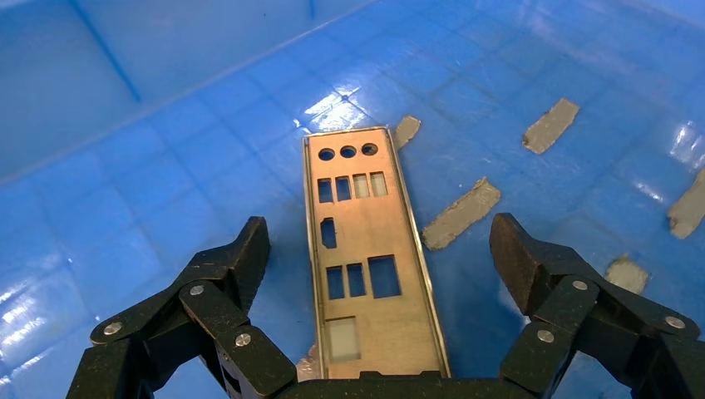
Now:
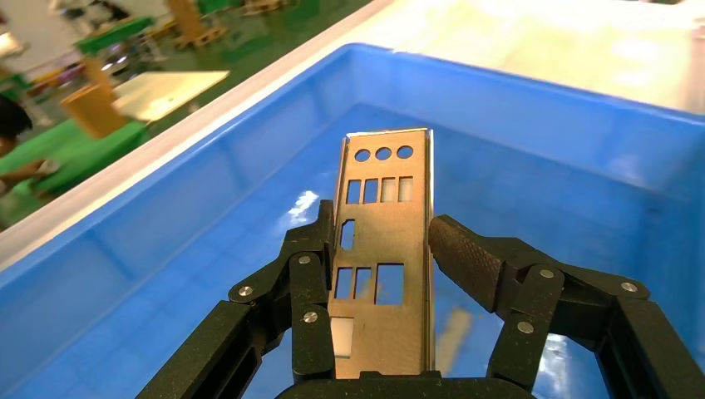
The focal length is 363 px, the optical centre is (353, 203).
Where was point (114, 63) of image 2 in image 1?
out of view
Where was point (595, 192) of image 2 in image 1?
out of view
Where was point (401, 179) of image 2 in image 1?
moved
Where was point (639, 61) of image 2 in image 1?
out of view
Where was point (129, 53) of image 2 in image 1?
out of view
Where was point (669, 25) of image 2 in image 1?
out of view
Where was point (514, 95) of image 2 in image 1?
out of view
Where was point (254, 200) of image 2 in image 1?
[325, 40]
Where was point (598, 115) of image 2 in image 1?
out of view
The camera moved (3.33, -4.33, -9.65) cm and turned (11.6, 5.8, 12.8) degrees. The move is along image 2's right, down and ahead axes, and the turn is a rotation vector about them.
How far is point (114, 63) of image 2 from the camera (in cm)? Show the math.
In image 1: out of view, so can't triangulate
Estimated depth ≈ 329.7 cm
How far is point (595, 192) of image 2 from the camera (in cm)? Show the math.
In image 1: out of view, so can't triangulate
Estimated depth ≈ 30.6 cm
